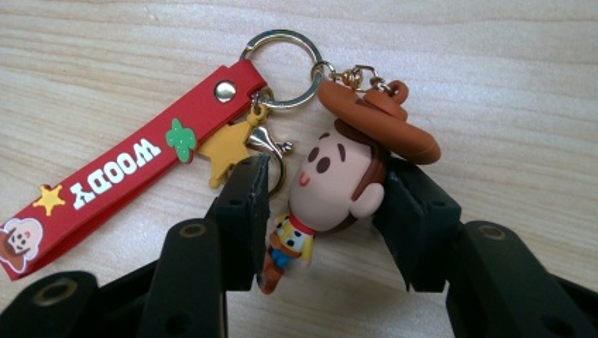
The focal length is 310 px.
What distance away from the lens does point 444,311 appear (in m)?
0.107

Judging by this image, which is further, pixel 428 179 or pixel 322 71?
pixel 322 71

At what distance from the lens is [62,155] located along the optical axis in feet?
0.377

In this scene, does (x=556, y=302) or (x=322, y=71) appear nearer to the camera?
(x=556, y=302)

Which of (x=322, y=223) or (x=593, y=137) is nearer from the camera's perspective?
(x=322, y=223)

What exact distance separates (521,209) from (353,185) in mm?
71

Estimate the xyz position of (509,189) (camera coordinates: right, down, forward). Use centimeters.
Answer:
(7.4, 0.7, 10.7)

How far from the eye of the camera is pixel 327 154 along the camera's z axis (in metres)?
0.082

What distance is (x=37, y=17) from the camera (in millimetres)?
116

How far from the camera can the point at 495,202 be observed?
0.107m

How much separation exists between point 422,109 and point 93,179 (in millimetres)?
119

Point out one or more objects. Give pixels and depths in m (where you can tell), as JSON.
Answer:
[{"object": "metal ring", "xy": [282, 66]}, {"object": "red strap", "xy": [127, 190], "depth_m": 0.107}]

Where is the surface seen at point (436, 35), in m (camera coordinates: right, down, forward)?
(0.050, -0.048, 0.109)

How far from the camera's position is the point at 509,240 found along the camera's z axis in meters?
0.064

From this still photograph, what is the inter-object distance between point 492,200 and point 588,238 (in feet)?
0.114

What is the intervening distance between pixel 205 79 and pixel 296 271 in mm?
75

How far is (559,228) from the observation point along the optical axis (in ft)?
0.348

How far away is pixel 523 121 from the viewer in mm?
107
